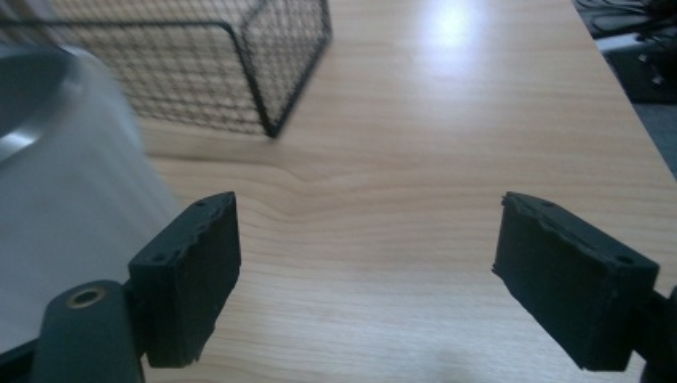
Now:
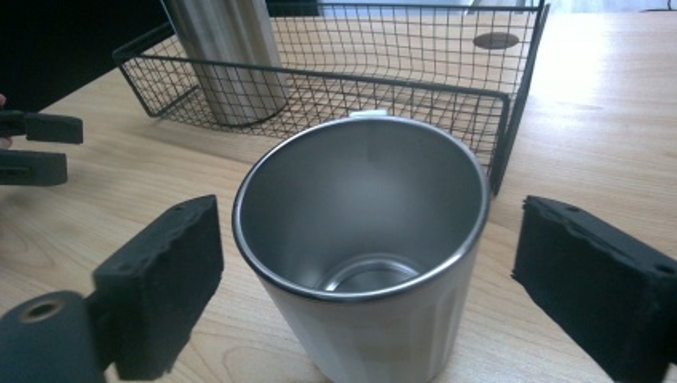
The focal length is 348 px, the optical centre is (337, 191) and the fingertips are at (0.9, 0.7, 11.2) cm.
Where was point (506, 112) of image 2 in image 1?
[245, 48]
